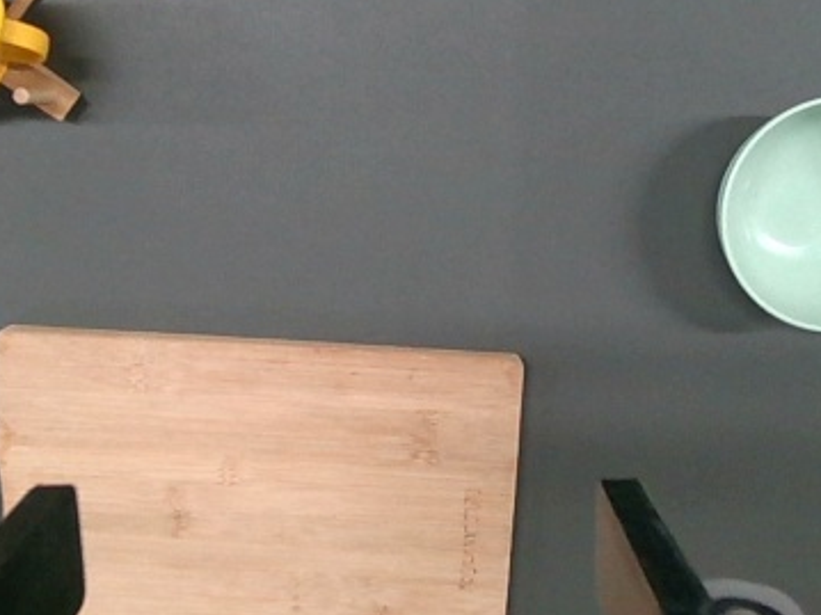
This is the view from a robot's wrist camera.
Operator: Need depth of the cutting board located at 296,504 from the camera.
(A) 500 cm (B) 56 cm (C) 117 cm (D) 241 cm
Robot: B
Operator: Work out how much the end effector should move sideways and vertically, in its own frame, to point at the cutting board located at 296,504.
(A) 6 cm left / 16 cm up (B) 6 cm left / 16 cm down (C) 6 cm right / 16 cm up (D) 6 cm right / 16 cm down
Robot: B
